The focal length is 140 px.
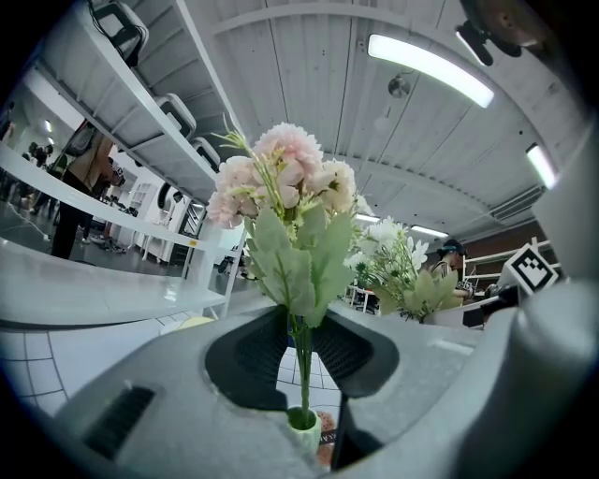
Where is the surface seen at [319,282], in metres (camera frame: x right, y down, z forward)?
(0.015, 0.032, 0.095)

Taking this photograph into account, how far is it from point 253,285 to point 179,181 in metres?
3.901

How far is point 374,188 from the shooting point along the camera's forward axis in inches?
104.18

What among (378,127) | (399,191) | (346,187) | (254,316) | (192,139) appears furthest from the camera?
(399,191)

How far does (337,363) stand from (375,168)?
8.358 ft

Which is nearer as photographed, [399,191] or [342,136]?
[342,136]

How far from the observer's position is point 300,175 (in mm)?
108

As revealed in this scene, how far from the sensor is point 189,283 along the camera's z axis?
1.198 meters

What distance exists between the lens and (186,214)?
3131mm

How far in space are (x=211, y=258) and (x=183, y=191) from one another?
2.614 ft

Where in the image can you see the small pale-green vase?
[302, 428]

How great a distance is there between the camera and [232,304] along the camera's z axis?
8.088 ft

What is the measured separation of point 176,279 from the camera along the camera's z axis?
111.1 centimetres

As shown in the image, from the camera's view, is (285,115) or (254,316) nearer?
(254,316)

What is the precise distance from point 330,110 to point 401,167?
1497 millimetres

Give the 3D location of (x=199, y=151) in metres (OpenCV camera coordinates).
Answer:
(-0.663, -0.569, 0.749)

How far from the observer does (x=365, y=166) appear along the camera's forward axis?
6.596 ft

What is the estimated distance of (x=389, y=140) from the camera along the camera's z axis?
5.110 feet
